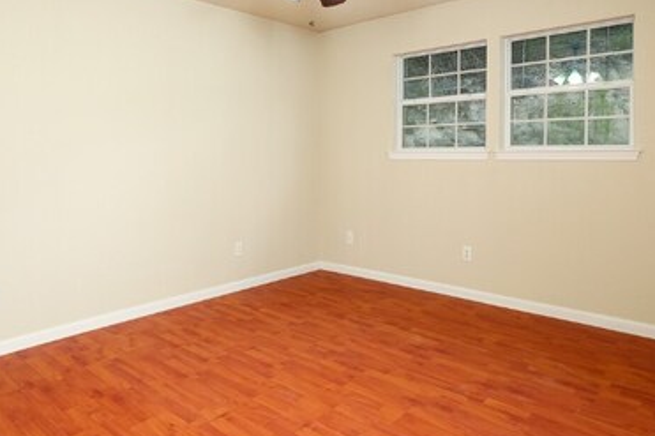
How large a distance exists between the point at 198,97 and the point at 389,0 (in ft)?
5.97

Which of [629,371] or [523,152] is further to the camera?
[523,152]

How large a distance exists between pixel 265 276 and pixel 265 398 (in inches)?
88.0

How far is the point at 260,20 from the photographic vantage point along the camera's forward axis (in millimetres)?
4459

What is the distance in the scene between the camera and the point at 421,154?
176 inches

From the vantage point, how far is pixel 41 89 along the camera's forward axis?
3134 millimetres

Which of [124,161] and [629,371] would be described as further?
[124,161]

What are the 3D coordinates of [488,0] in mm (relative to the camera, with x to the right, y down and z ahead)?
(1305, -1771, 3821)

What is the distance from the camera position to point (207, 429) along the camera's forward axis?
232 cm

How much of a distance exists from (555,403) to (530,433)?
0.34 meters

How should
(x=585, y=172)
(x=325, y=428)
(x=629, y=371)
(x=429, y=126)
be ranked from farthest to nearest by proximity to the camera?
(x=429, y=126)
(x=585, y=172)
(x=629, y=371)
(x=325, y=428)

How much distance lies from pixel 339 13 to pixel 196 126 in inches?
65.8

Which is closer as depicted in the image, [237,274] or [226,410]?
[226,410]

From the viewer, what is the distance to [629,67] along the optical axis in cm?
335

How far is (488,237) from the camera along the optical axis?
4081 mm

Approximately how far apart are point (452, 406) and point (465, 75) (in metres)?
2.81

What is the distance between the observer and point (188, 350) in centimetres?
320

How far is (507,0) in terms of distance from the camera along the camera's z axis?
3.72m

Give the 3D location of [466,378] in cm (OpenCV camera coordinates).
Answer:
(76, 86, 282)

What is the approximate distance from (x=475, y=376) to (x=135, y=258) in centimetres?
253

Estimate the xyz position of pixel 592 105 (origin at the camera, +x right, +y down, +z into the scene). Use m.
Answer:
(1.94, -0.84, 3.54)

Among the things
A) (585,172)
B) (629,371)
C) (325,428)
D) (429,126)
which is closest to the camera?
(325,428)

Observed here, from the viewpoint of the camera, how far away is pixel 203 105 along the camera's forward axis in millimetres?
4103
